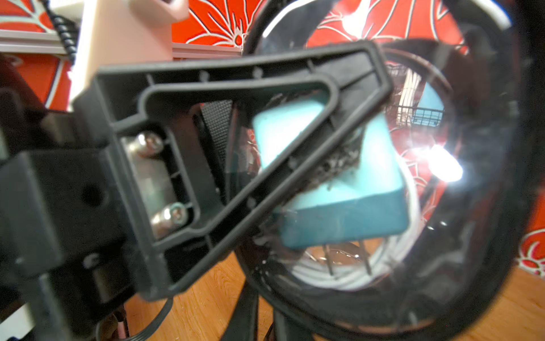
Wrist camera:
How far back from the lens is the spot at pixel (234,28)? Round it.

About 56 centimeters.

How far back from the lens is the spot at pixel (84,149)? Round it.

About 6 centimeters.

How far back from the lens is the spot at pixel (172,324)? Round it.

About 34 centimeters.

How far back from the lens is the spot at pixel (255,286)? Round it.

About 8 centimeters.

